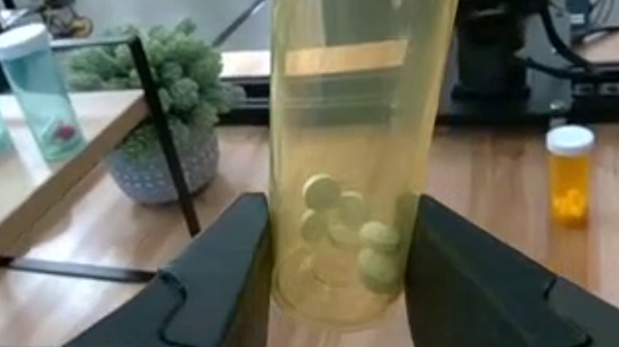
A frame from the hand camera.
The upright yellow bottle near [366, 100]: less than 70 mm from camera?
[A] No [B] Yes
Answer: A
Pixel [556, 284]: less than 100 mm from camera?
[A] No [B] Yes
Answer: B
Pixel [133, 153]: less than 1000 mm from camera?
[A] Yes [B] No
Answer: A
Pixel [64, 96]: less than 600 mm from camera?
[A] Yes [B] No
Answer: A
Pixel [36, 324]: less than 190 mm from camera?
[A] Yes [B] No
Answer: B
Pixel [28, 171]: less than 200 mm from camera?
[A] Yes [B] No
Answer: B
